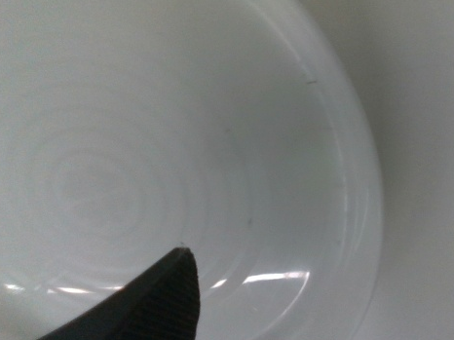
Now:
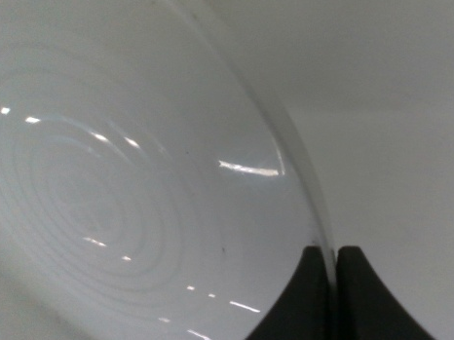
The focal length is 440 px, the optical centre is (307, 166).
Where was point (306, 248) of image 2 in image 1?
on the gripper
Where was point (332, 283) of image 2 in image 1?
on the gripper
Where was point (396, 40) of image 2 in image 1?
out of view
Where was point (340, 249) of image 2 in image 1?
on the gripper
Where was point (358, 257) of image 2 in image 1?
on the gripper
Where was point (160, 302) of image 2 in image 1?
out of view
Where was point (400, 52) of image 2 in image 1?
out of view
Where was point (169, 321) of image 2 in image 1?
out of view
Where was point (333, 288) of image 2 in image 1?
on the gripper
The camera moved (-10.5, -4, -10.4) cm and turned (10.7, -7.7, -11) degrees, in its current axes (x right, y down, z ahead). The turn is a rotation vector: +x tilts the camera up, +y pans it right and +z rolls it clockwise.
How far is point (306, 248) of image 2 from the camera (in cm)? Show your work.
Same point in image 1: it moves with the camera, so can't triangulate
Depth: about 11.7 cm
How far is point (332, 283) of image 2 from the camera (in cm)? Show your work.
Same point in image 1: it moves with the camera, so can't triangulate
Depth: about 10.6 cm
